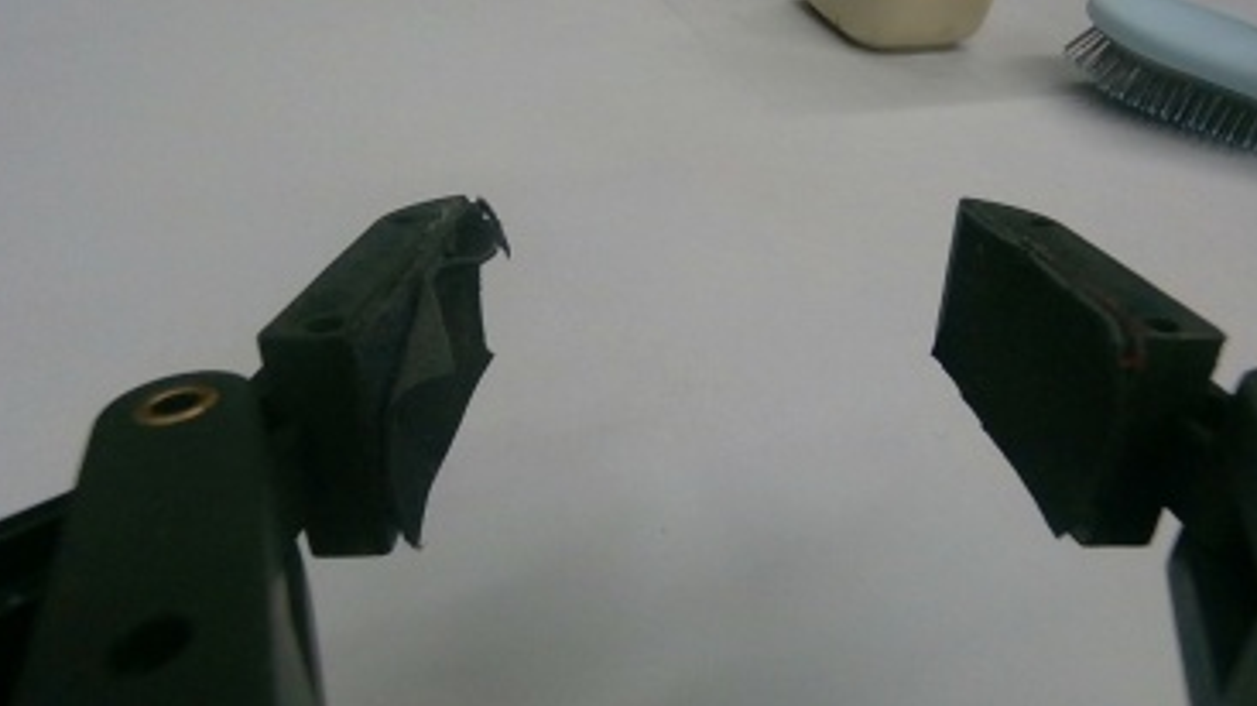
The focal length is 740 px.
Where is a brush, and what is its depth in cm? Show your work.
Pixel: (1183, 63)
Edge pixels: (1221, 143), (1252, 24)
Size in the image = sqrt((1252 - 1221)**2 + (143 - 24)**2) = 123 px
Real size ~ 5.5 cm
Distance from the camera = focal length * real size / size in the image = 740 * 5.5 / 123 = 33.1 cm
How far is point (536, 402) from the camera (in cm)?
17.4
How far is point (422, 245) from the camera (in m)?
0.092
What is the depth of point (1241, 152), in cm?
33.9
